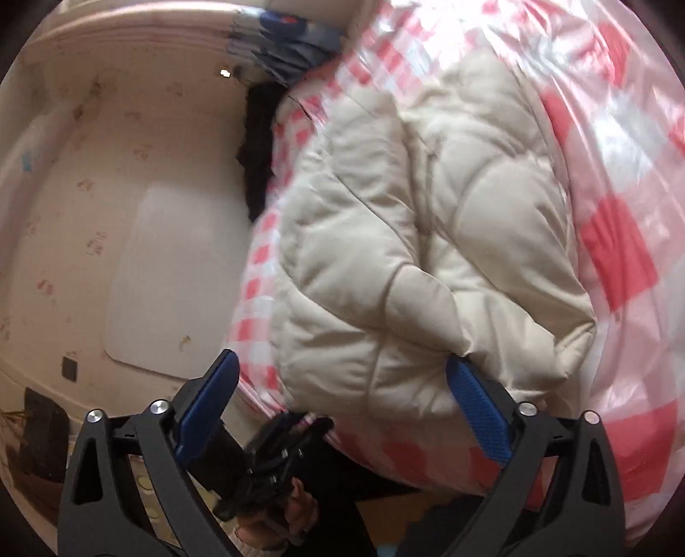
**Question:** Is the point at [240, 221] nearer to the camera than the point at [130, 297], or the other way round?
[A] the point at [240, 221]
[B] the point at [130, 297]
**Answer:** B

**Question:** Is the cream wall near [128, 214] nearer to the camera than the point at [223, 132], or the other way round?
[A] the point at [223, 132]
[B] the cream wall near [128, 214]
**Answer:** B

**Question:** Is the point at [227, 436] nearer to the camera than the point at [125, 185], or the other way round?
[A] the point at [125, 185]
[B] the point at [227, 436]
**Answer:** B

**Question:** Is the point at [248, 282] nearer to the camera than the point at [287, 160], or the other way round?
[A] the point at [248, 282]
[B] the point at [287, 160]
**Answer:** A

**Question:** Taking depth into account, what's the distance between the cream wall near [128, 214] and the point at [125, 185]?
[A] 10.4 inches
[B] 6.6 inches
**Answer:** B

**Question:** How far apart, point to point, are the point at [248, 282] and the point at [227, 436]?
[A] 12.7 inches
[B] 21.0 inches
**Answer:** B

